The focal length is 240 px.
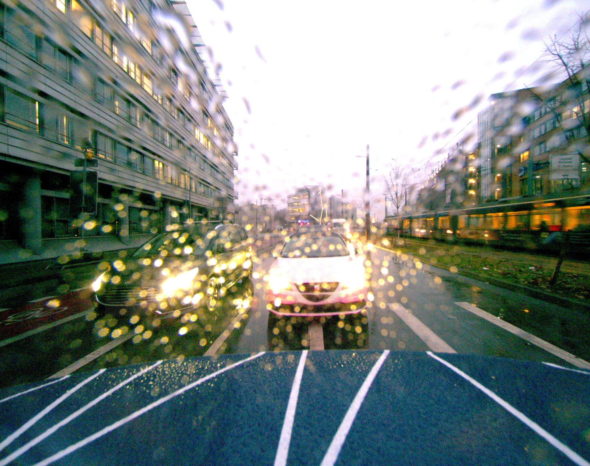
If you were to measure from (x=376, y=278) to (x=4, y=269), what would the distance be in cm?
1448

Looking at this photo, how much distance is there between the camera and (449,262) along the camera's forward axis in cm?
957

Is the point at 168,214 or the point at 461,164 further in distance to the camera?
the point at 461,164

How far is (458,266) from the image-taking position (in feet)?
28.0

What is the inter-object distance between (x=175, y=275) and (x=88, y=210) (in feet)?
33.8

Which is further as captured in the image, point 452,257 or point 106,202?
point 106,202

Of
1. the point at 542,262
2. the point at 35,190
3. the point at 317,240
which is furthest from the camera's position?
the point at 35,190

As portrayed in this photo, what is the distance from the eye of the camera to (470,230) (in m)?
18.6

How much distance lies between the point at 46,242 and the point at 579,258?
86.5 ft

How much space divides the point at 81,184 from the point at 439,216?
2702 centimetres

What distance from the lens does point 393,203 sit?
1644 centimetres

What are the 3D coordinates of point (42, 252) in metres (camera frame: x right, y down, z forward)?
(-11.94, 0.91, 12.06)

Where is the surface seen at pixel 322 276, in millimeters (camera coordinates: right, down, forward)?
(468, 722, 4026)

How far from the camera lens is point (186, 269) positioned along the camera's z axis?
438cm

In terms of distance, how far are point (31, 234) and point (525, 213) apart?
2837 centimetres

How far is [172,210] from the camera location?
25483 mm

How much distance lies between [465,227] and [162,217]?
89.2ft

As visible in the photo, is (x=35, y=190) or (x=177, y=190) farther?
(x=177, y=190)

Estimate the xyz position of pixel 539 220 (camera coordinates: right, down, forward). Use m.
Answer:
(13.58, -0.71, 12.78)

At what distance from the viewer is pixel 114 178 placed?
51.7ft

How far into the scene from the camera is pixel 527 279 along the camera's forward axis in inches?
255

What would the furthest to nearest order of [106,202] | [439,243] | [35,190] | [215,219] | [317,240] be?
[215,219] → [439,243] → [106,202] → [35,190] → [317,240]

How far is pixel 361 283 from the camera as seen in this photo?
3966 mm
